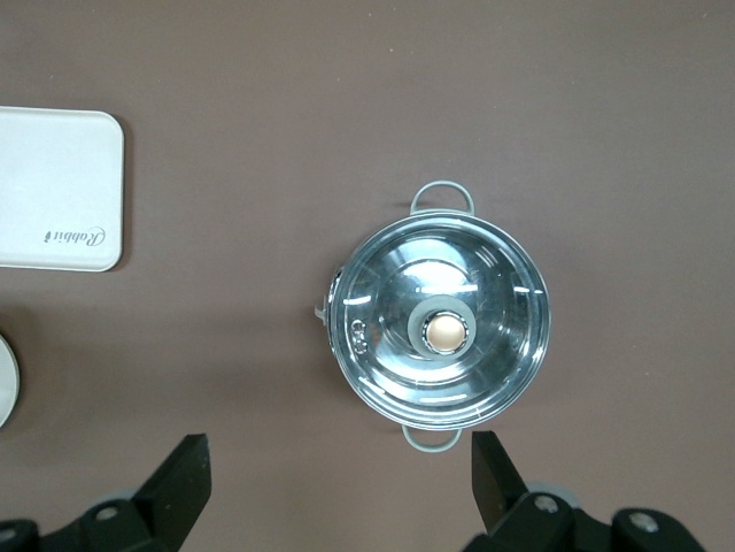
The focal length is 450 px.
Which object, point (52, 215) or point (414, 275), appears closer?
point (414, 275)

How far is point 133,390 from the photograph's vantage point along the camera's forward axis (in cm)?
63.7

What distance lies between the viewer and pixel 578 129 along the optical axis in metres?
0.594

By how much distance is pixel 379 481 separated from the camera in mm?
637

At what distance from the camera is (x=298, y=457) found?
638 millimetres

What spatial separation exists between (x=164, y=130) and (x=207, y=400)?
1.258 feet

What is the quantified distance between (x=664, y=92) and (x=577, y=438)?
0.486 m

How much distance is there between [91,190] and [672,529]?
71.1 cm

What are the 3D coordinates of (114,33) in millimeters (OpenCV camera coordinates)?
(-350, -333, 601)

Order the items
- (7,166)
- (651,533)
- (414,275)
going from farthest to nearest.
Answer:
(7,166) → (414,275) → (651,533)

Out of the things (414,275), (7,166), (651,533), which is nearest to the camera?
(651,533)

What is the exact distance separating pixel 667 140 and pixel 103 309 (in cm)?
81.4

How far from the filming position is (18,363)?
2.093ft

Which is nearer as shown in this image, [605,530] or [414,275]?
[605,530]

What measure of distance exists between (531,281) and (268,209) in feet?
1.165

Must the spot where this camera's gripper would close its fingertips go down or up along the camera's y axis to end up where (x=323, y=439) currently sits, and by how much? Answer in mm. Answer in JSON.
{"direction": "down", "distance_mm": 172}

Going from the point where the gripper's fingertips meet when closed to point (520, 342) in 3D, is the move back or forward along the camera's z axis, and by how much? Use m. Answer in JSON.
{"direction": "forward", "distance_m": 0.351}

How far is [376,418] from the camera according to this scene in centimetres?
63.1

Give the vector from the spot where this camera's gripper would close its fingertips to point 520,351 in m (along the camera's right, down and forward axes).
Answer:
(0.184, 0.025, 0.347)

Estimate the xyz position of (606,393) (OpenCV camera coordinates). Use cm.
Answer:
(33.2, 16.2, 61.8)

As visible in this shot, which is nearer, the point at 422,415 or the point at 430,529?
the point at 422,415

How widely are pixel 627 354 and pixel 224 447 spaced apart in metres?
0.586

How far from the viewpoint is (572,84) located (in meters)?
0.590

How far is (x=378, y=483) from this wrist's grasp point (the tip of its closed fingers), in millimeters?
530

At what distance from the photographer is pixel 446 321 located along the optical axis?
0.443 meters

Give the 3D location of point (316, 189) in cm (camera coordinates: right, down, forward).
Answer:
(-7.4, -12.1, 60.9)

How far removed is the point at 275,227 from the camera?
24.20 inches
